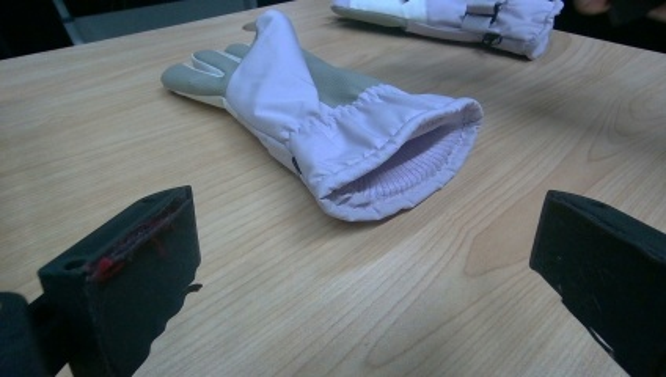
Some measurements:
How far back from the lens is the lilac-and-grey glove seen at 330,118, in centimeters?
19.1
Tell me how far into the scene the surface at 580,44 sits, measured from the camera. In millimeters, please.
361
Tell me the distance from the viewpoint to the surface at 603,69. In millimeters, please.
312
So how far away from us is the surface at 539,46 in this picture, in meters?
0.323
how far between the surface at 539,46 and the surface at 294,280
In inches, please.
12.9
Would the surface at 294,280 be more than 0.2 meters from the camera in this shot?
no
